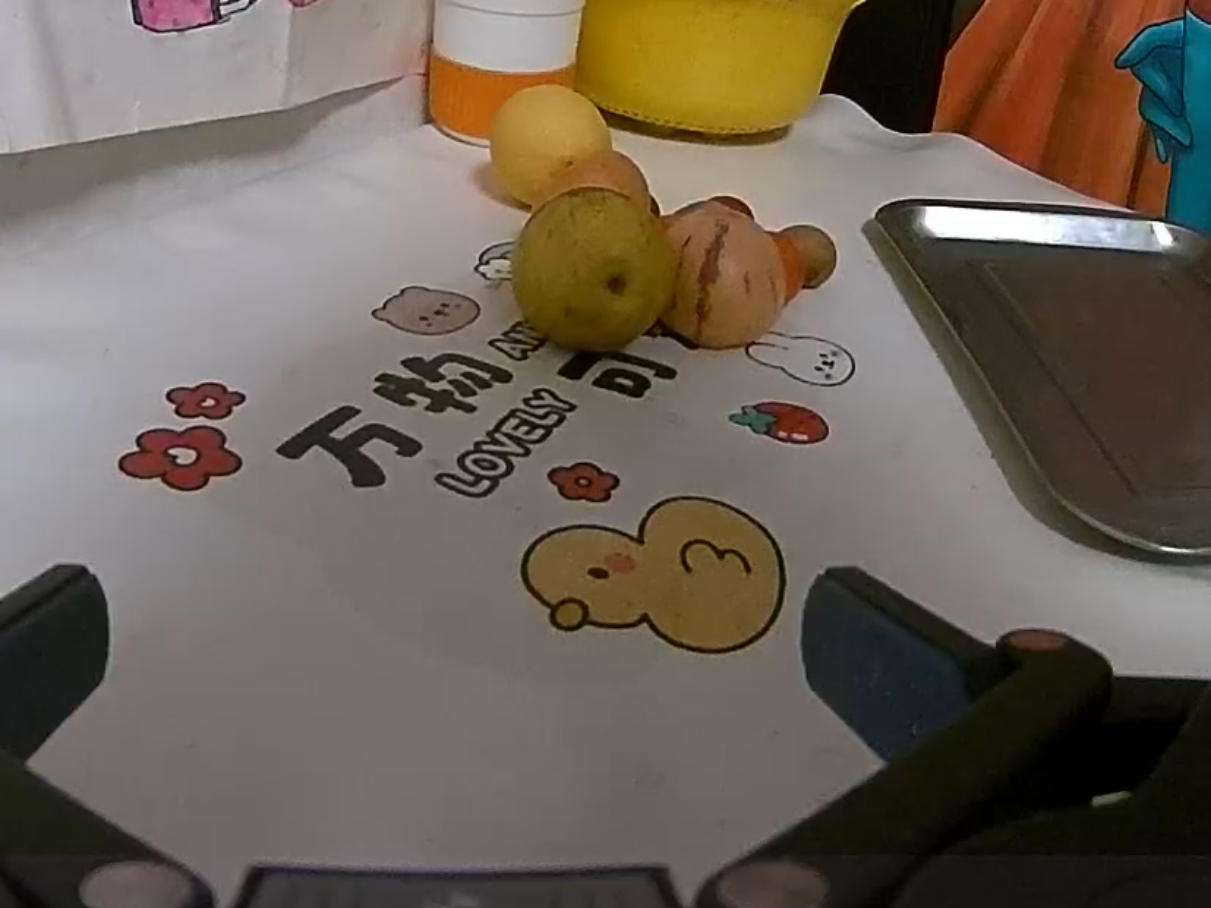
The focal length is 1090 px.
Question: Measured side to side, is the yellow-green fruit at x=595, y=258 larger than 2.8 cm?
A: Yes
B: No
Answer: A: Yes

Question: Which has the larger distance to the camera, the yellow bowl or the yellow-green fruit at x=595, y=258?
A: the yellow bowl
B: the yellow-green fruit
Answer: A: the yellow bowl

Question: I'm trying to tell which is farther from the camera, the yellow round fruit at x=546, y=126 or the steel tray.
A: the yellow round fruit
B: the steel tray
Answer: A: the yellow round fruit

